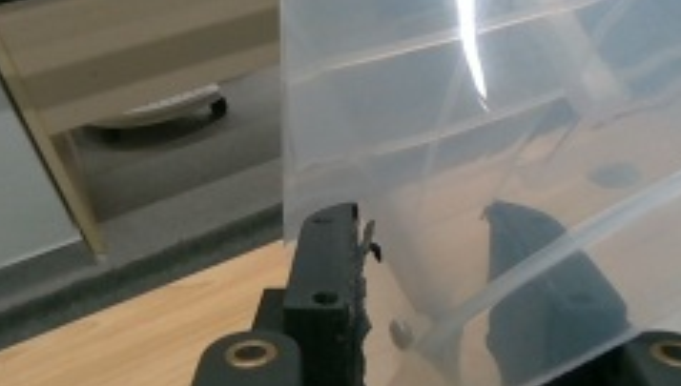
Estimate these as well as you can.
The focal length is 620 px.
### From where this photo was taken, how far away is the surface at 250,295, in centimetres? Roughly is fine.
45 cm

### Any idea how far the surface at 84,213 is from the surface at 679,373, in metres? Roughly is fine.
1.50 m

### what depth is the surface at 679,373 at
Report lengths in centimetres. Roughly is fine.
7 cm

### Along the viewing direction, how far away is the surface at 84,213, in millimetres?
1436 mm

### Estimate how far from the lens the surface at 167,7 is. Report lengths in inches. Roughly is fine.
52 in

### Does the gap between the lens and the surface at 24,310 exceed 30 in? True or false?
true

